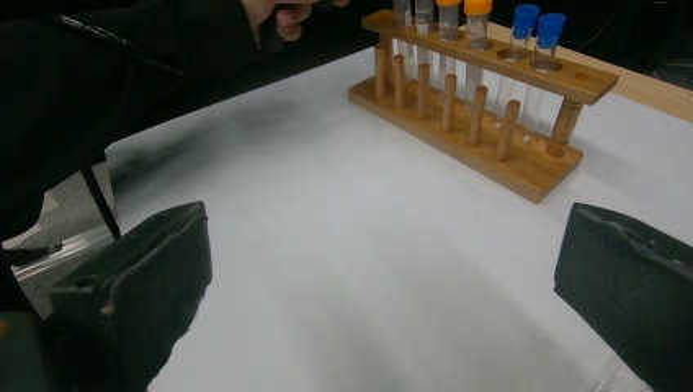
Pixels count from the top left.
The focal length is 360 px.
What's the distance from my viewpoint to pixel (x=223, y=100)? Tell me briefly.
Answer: In this image, the depth of pixel (x=223, y=100) is roughly 48.8 cm.
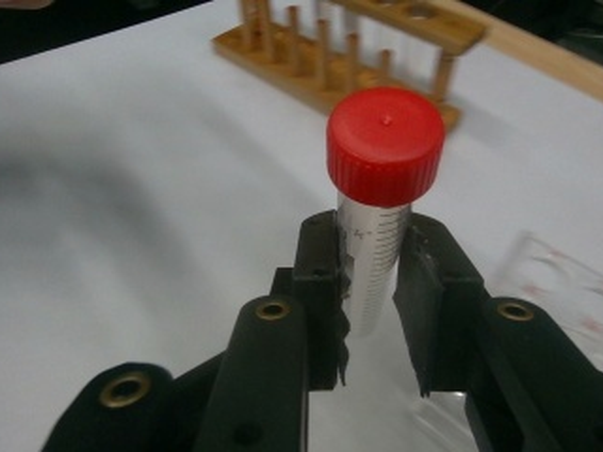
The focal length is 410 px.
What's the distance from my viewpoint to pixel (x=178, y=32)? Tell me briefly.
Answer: In this image, the depth of pixel (x=178, y=32) is roughly 44.2 cm.
